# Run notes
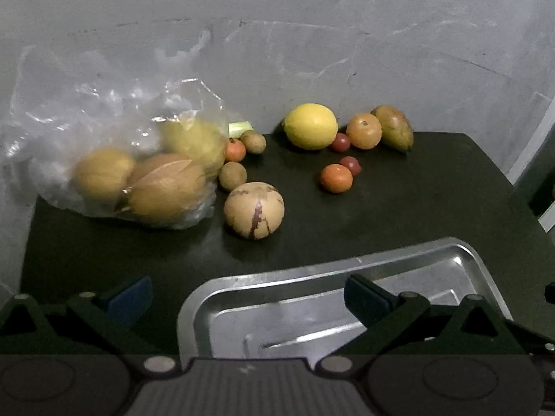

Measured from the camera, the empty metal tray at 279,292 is 20 centimeters away.
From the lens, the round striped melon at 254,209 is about 22 centimeters away.
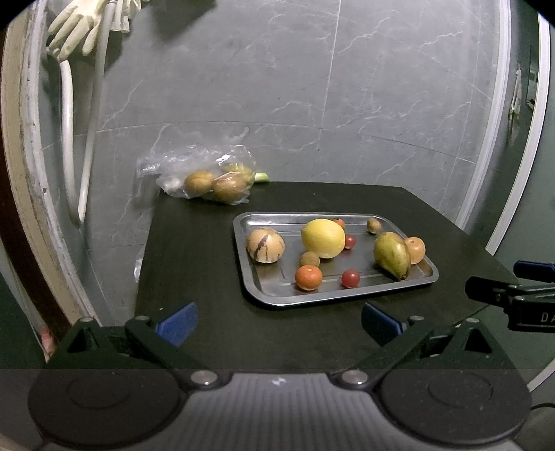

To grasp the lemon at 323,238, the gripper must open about 6 centimeters.
